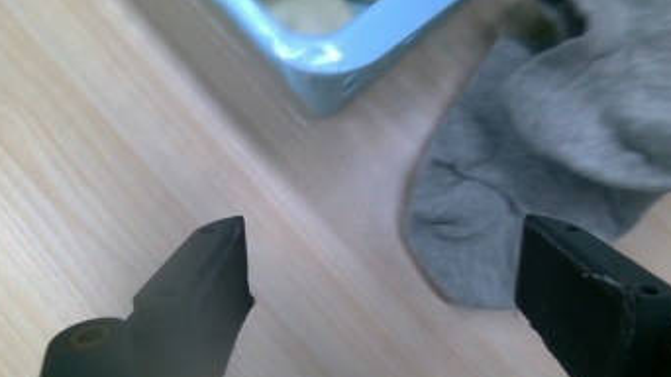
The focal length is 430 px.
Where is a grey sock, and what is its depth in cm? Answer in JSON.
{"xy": [583, 128], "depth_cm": 16.1}
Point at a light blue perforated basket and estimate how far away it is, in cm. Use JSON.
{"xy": [328, 65], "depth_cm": 9.3}
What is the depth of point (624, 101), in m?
0.157
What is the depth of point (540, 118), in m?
0.163
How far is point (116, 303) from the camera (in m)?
0.175
